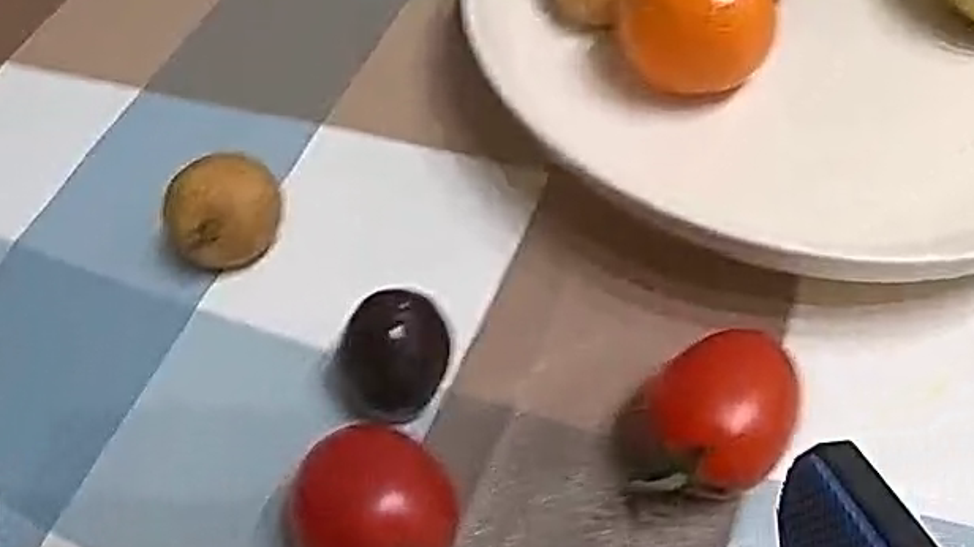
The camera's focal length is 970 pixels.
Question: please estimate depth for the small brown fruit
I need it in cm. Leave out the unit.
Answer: 22.0

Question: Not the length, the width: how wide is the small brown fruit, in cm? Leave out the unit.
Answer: 2.9

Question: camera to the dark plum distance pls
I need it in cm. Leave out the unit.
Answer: 18.8

